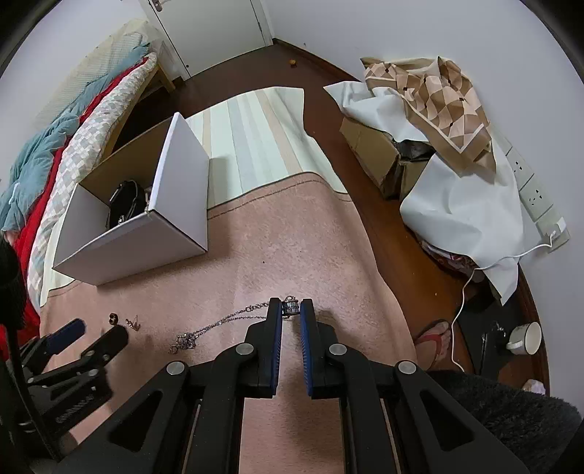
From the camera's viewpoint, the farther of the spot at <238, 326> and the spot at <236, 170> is the spot at <236, 170>.
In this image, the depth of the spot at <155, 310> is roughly 16.9 centimetres.
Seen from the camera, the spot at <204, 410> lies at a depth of 4.5 centimetres.
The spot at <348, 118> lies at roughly 61.4 centimetres from the camera.
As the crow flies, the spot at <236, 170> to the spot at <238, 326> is 14.8 centimetres.
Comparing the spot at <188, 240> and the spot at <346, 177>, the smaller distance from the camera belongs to the spot at <188, 240>.
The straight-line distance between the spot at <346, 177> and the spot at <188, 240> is 65.7 centimetres.
